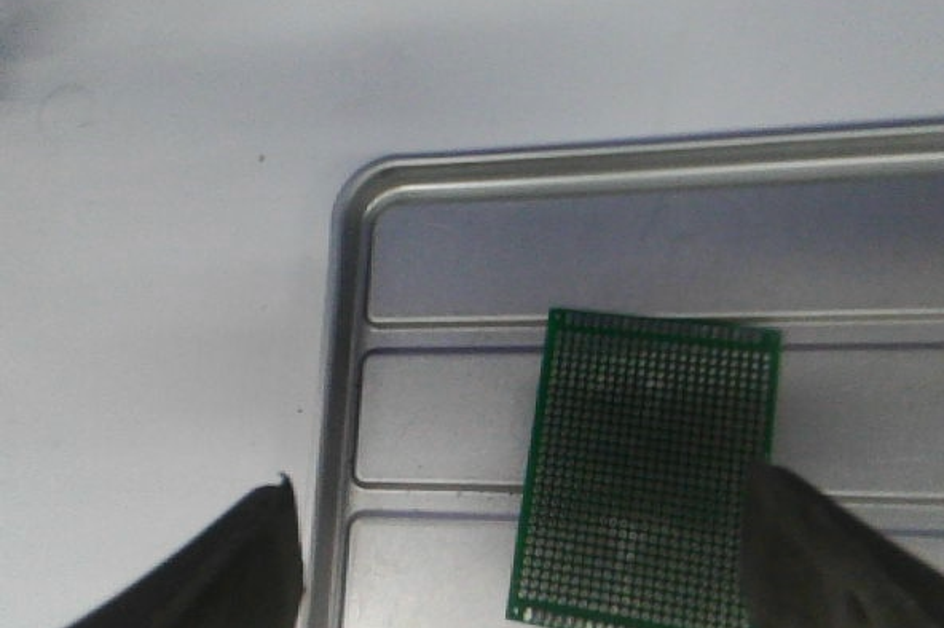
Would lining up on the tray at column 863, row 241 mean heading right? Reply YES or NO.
YES
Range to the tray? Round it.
21 cm
